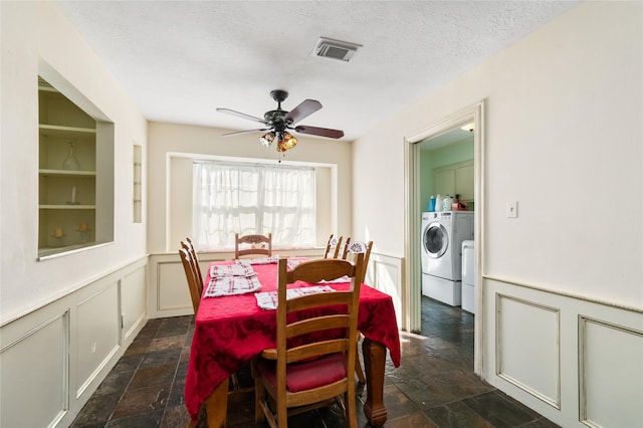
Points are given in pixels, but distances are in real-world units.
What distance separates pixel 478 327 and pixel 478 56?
2.05 m

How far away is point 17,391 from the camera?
1.27m

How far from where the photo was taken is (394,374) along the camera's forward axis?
2.24 meters

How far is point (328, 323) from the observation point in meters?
1.34

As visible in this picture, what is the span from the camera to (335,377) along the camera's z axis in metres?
1.40

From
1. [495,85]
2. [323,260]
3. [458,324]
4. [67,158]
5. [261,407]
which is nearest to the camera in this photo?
[323,260]

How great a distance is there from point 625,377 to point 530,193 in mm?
1060

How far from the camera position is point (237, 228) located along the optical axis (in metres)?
4.17

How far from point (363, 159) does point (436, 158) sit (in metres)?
1.74

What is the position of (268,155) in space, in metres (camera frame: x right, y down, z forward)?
(-0.74, -0.82, 3.94)

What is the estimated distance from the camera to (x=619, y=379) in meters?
1.43

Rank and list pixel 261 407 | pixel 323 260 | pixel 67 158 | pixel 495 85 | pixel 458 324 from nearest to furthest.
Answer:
1. pixel 323 260
2. pixel 261 407
3. pixel 495 85
4. pixel 67 158
5. pixel 458 324

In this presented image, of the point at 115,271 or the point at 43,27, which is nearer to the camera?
the point at 43,27

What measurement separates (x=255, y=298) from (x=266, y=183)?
2.89 meters

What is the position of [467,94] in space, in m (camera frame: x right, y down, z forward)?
(1.20, -0.98, 2.32)

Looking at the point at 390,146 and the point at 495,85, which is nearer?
the point at 495,85

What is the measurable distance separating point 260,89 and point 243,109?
0.49 m

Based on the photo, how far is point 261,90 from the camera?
263 cm

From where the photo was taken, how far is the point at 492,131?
2.13 m

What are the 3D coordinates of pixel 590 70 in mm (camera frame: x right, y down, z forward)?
(1472, -784, 1548)

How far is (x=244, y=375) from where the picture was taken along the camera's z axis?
226cm

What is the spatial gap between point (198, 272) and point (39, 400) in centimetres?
106
